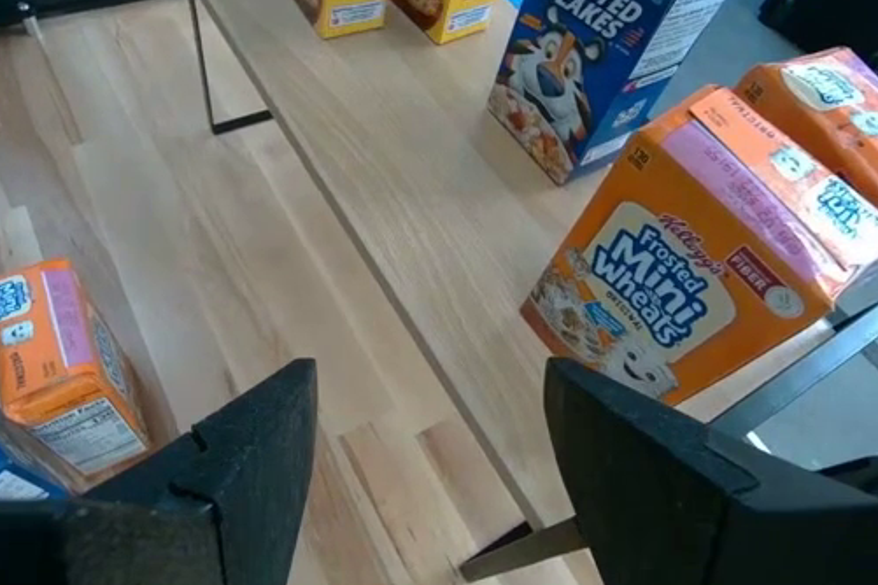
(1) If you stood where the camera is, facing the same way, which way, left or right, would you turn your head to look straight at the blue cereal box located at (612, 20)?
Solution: right
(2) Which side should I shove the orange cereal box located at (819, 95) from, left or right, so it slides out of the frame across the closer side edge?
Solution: left
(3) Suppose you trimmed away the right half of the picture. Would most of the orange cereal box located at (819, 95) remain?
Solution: no
